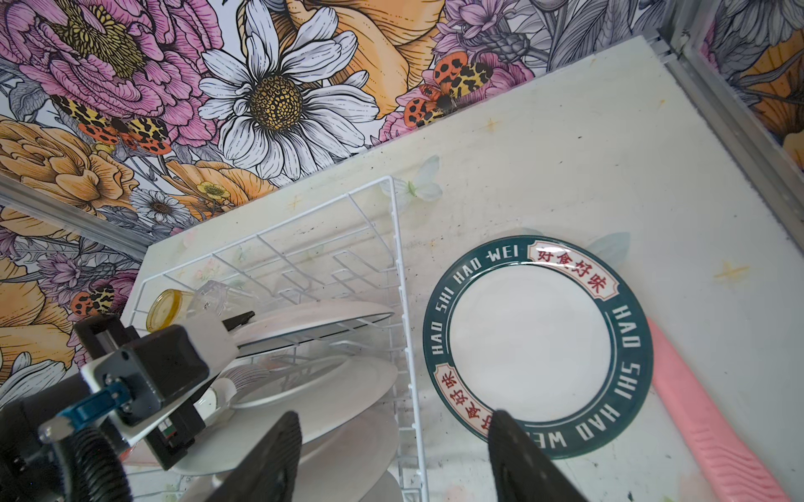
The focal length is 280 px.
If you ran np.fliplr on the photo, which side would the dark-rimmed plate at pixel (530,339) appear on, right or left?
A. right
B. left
B
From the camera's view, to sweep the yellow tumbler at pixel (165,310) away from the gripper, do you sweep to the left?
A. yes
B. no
A
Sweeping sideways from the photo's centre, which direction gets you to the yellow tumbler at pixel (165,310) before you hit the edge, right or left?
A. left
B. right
A
